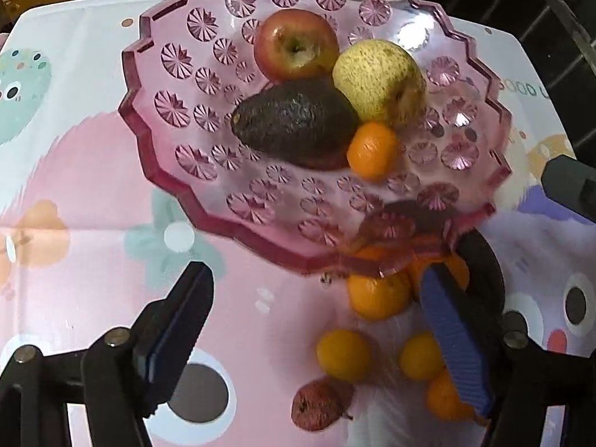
Scanning the photo from top to bottom, which of the red apple or the dark avocado would you reach last?
The dark avocado
Is it false that the shrivelled brown fruit seen at (319, 407) is smaller than the dark avocado in real life?
No
If you resized a life-size image of the dark avocado to match the actual dimensions of the pink scalloped plate seen at (190, 69), would you be shrinking it?
No
Going from the top of the image toward the bottom, which do you get to later: the red apple or the dark avocado?
The dark avocado
